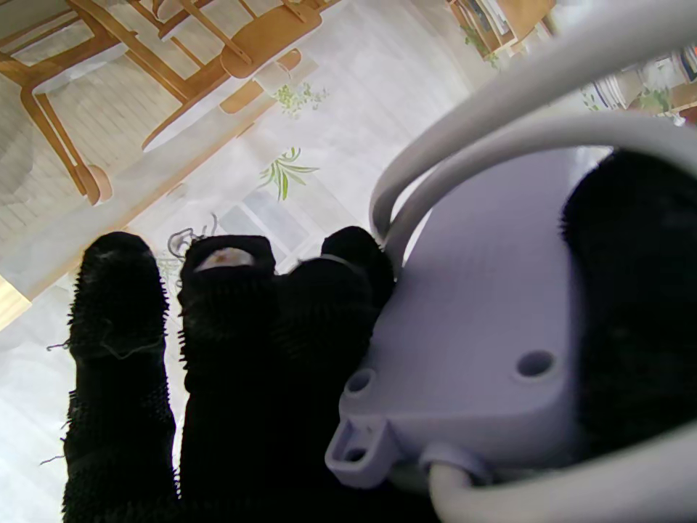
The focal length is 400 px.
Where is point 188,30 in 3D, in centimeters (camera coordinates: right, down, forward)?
(-21.5, -30.9, 52.1)

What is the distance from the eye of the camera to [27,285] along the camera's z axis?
1.345ft

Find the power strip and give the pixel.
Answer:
(481,362)

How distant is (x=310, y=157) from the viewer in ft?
1.819

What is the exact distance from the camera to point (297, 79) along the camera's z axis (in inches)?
22.22

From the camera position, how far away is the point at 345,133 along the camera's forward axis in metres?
0.578

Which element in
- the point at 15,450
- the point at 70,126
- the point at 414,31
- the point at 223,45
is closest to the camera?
the point at 15,450

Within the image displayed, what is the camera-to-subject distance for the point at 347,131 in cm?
58.0

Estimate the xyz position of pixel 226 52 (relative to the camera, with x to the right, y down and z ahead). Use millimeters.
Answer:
(-167, -285, 535)

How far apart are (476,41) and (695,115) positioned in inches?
26.14

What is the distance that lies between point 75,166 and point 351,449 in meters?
0.511

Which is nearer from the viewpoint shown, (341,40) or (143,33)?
(143,33)

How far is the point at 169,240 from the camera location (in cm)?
47.3

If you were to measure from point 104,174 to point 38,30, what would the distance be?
0.624 ft

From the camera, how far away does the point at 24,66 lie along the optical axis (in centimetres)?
43.8

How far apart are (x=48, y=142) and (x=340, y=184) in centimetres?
35.9

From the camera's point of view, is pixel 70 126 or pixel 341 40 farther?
pixel 341 40

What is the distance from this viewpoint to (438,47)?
0.671 metres
